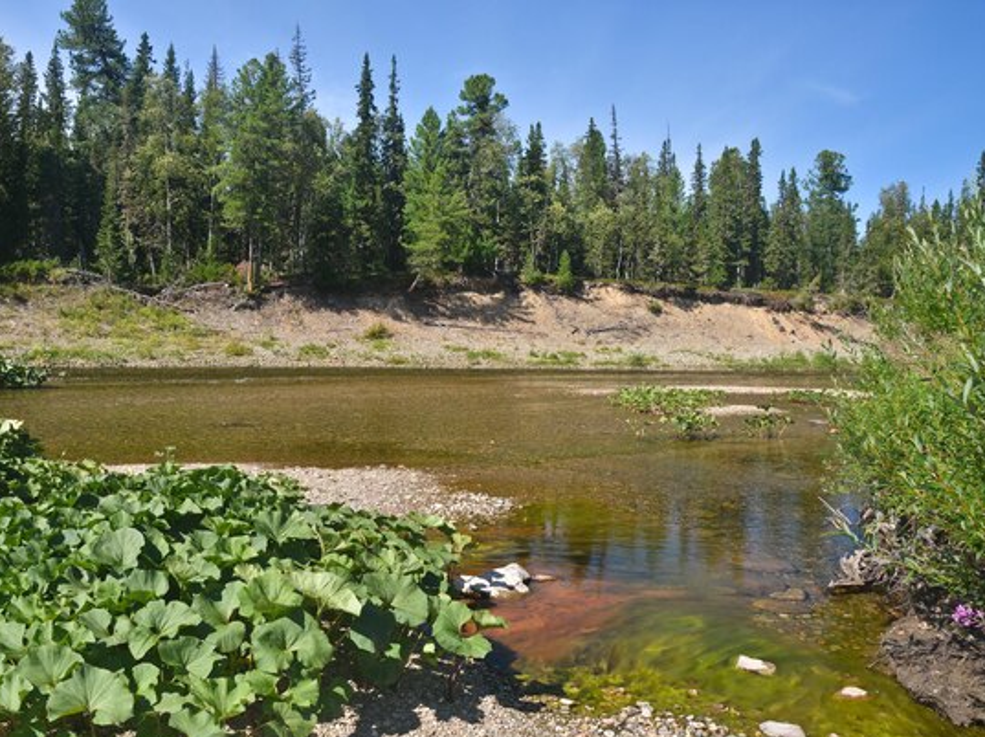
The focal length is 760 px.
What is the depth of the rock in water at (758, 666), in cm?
735.9
